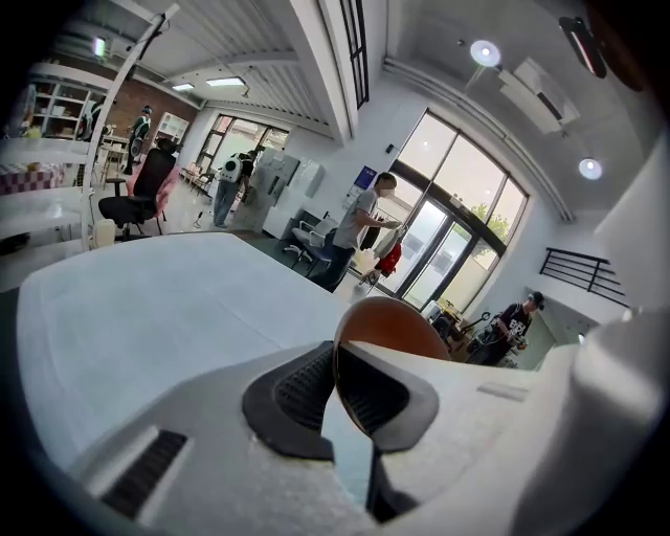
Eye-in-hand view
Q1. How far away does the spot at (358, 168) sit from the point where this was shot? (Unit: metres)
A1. 2.952 metres

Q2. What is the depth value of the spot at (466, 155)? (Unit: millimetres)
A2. 2689 millimetres

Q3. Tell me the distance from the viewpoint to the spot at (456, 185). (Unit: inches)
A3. 114.2 inches

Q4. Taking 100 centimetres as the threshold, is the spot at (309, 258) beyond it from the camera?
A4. yes

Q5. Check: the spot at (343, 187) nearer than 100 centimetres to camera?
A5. no

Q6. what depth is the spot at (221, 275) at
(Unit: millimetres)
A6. 336 millimetres

